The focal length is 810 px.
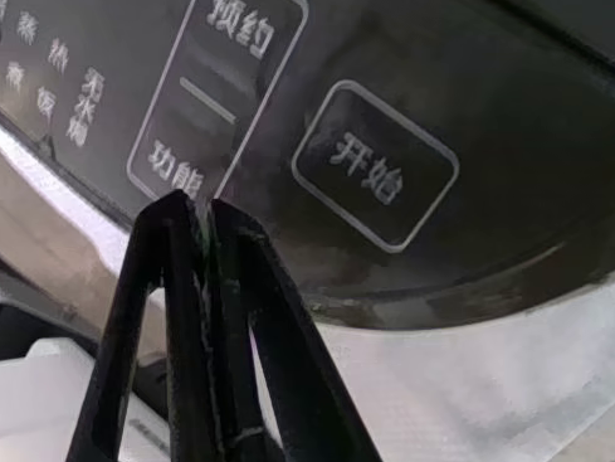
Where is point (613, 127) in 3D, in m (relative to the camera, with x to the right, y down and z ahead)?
(0.036, -0.012, 0.109)

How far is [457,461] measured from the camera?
348 mm

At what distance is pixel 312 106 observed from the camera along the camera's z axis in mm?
127

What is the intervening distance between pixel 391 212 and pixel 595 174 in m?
0.028

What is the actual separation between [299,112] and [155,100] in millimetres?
29

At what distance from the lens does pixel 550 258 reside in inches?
4.69

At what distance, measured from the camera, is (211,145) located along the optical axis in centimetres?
13.8

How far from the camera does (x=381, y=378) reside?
35.9 cm

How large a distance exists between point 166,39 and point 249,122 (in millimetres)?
21

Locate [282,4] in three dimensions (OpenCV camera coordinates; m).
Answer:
(-0.004, -0.033, 0.124)

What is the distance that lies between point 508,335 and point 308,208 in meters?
0.215

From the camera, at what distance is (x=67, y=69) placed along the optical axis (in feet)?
0.492

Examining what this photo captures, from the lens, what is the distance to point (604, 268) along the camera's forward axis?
119 millimetres

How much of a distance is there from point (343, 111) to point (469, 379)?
235mm

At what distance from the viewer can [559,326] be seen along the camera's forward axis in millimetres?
320

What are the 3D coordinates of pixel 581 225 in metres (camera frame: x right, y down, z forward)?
(0.034, 0.000, 0.115)

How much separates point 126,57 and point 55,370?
11.15 inches

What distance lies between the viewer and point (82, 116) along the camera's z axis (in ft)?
0.498
